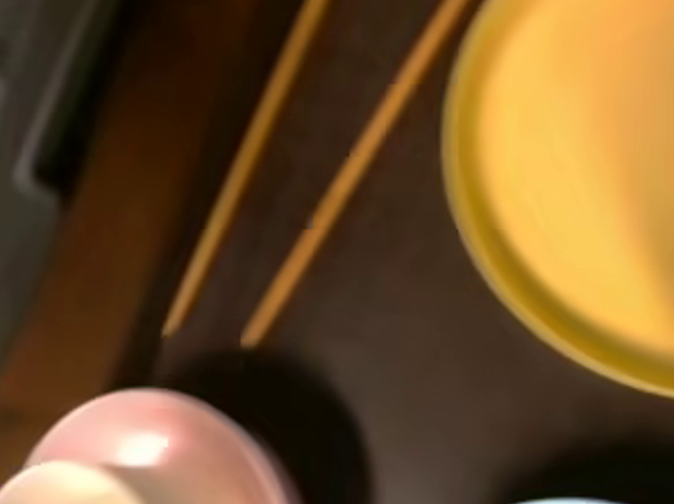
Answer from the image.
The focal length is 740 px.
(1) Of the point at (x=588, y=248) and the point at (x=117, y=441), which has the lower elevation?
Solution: The point at (x=588, y=248)
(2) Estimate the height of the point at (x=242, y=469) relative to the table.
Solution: 1.6 in
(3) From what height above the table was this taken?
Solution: 11.1 in
